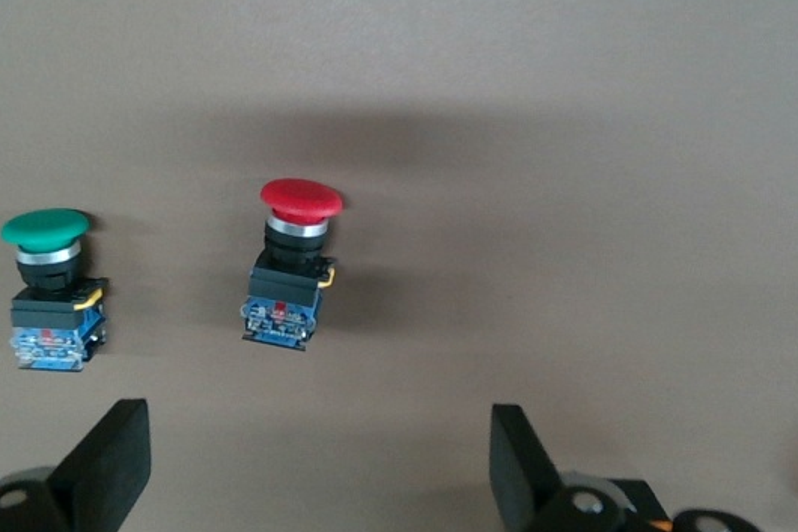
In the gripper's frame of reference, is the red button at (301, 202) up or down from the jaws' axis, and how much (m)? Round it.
0.05 metres up

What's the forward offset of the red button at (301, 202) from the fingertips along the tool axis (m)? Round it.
0.11 metres

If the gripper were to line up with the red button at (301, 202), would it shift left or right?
left

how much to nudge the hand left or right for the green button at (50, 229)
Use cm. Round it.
14 centimetres left

